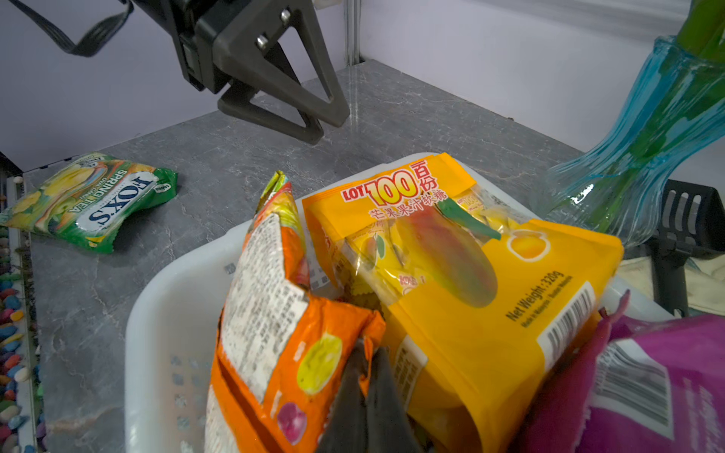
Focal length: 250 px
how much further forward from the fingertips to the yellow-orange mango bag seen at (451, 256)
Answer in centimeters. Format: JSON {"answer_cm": 5.3}
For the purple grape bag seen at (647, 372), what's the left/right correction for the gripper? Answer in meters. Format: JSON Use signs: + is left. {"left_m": -0.117}
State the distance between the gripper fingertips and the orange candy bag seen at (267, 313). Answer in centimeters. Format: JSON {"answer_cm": 4.2}
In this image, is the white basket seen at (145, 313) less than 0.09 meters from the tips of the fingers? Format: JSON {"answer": false}
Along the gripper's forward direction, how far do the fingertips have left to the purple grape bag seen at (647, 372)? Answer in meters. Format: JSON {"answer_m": 0.006}
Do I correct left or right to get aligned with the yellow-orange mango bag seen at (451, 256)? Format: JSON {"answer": "right"}
